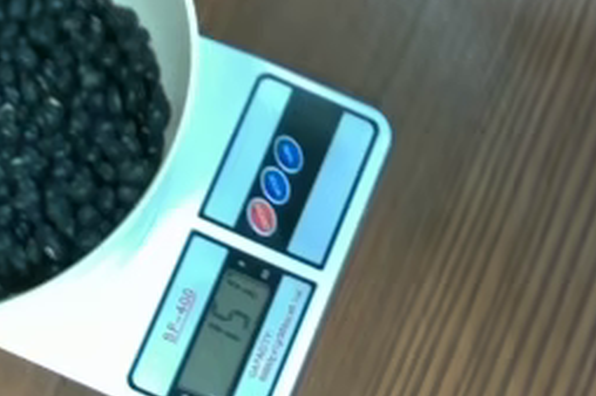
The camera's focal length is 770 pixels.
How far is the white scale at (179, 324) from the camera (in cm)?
31.4
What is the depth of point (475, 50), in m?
0.34
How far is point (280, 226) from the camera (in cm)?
31.0
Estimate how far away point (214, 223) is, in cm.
30.8
